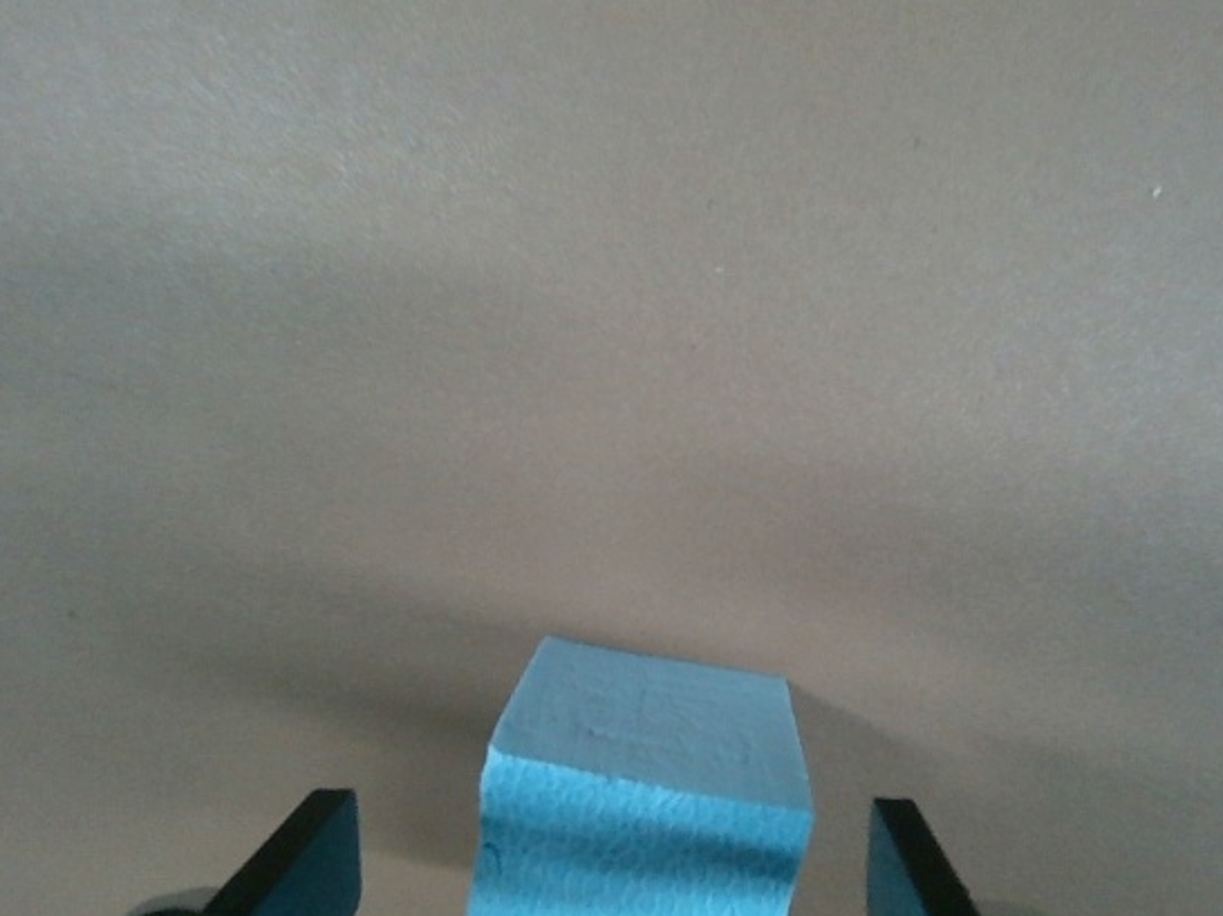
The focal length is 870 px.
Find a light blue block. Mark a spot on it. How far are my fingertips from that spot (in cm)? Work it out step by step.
Where the fingertips would meet: pixel (615, 848), depth ≈ 16.4 cm
Light blue block: pixel (646, 791), depth ≈ 13.8 cm
Ahead = object depth - fingertip depth = 13.8 - 16.4 = -2.6 cm
Right of the fingertips ≈ 0.7 cm
Down from the fingertips ≈ -1.9 cm
Straight-line distance = √(ahead² + right² + down²) = √((-2.6)² + 0.7² + (-1.9)²) = 3.3 cm
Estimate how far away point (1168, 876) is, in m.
0.208
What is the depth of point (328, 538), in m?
0.200
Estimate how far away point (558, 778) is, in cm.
13.8
